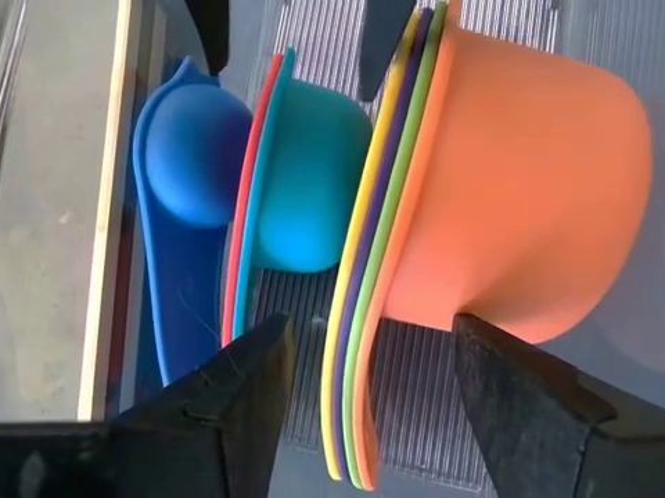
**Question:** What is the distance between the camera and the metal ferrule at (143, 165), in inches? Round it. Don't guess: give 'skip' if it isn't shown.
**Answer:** skip

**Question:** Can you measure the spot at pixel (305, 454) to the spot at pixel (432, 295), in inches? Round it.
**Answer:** 4

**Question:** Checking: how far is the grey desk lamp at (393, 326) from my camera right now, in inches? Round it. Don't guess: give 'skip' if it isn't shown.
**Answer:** skip

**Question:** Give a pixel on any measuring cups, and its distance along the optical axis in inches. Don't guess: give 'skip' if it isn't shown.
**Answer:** (495, 180), 4 inches

